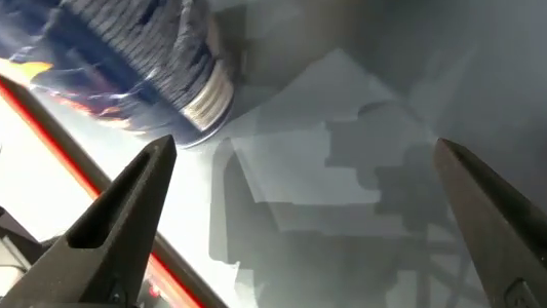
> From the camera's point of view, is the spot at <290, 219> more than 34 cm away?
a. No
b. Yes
a
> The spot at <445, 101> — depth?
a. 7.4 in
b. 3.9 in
a
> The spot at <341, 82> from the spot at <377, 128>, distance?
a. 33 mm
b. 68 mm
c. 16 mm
a
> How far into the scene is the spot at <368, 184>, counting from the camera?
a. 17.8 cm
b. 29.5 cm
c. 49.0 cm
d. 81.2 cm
a
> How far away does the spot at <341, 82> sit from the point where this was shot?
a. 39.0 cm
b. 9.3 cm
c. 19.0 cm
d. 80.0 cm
c
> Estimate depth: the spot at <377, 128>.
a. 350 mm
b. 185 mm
b
